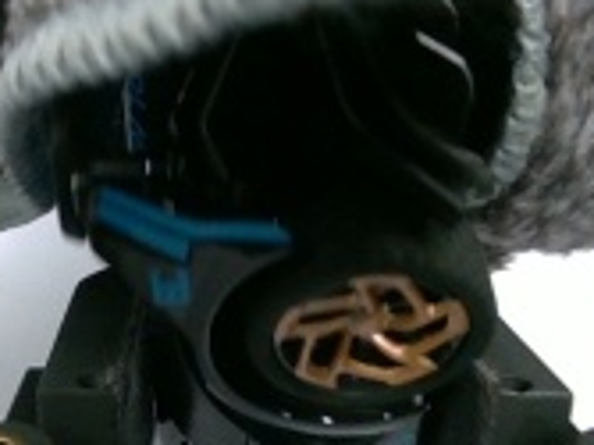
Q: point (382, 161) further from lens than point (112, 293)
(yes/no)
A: no
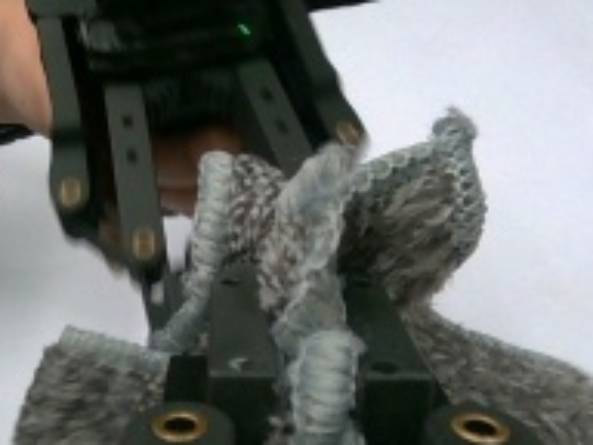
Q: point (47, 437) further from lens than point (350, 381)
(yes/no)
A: yes
